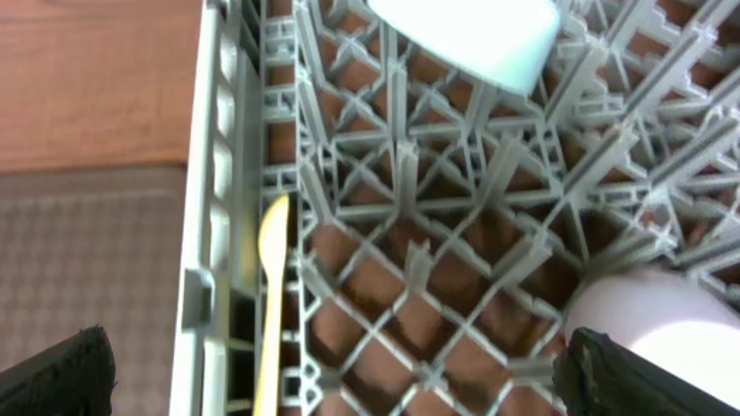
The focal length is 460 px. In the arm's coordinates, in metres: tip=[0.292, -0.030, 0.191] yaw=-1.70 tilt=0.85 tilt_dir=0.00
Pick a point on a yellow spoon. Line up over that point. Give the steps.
Yellow spoon: pixel (273, 228)
Going straight down, the gripper lands at: (377, 389)
Error right in the picture ~ -0.059 m
Error up in the picture ~ 0.090 m
Picture right, in the arm's axes = (cos(yaw), sin(yaw)) = (cos(-1.70), sin(-1.70)) = (-0.129, -0.992)
Picture up, in the arm's axes = (-sin(yaw), cos(yaw)) = (0.992, -0.129)
Move = error right * picture right + error up * picture up = -0.059 * (-0.129, -0.992) + 0.090 * (0.992, -0.129) = (0.097, 0.047) m
Target = tip + move = (0.292, -0.030) + (0.097, 0.047) = (0.389, 0.017) m
Distance to move = sqrt(0.097**2 + 0.047**2) = 0.108 m
Already lined up (within 0.02 m)? 0.108 >= 0.02, so no
